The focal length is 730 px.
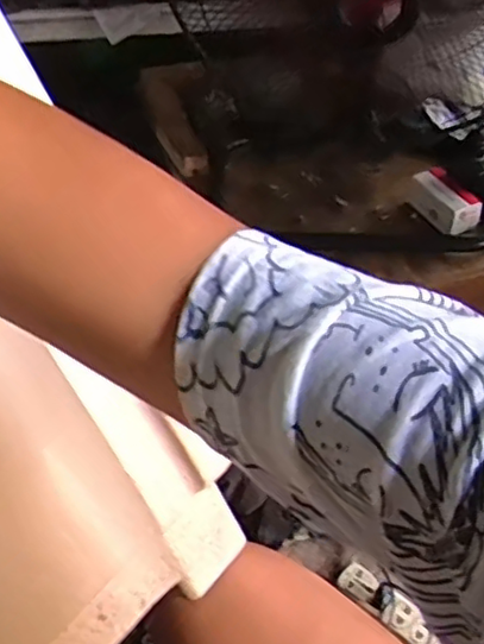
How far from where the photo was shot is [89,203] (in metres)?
0.265

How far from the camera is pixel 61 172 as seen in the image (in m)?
0.263

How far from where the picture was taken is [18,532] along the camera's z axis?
446 mm

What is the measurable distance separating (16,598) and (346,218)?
66.4cm

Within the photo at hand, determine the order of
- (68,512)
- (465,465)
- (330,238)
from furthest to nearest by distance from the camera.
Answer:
(330,238) → (68,512) → (465,465)

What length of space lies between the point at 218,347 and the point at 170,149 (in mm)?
859

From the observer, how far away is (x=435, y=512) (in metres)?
0.220

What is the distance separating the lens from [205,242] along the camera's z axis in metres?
0.271

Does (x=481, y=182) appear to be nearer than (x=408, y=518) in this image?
No

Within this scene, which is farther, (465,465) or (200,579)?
(200,579)

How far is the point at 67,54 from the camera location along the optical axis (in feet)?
4.041

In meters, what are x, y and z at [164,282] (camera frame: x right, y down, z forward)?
(-0.028, -0.015, 0.269)

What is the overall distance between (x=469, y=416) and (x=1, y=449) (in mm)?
306

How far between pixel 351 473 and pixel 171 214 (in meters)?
0.114

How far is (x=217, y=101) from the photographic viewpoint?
1101 millimetres

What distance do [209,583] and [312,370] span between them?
0.345 m

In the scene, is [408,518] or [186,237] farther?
[186,237]

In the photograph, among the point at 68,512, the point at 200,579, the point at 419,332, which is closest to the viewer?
the point at 419,332

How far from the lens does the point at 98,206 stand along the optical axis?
0.869 feet

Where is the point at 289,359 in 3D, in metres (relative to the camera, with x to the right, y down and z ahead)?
(0.016, 0.012, 0.241)

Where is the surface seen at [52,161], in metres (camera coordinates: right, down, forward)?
(-0.068, -0.058, 0.263)

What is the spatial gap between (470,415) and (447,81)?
0.929 meters

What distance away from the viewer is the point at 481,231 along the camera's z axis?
3.032 ft
